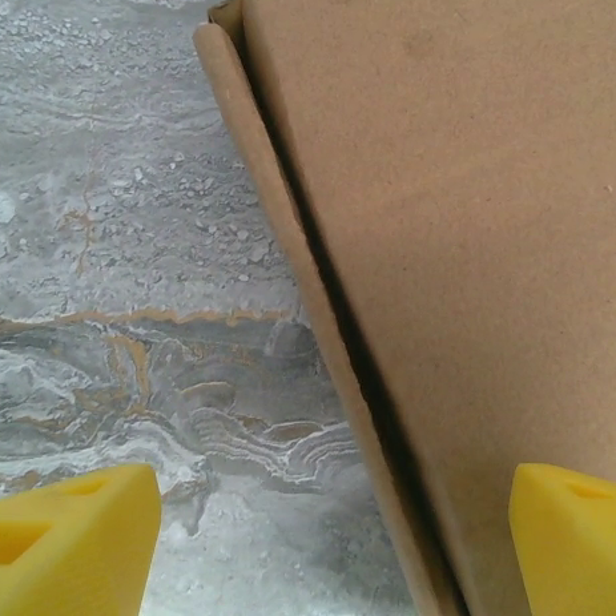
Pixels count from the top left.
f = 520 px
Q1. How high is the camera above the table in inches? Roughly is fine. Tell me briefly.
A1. The camera is at 6 inches.

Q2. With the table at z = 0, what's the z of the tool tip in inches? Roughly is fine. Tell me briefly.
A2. I'd estimate 3 inches.

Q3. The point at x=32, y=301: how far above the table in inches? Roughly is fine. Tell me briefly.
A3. Its height is 0 inches.

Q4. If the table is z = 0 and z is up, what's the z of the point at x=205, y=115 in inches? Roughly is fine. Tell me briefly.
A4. It's 0 inches up.

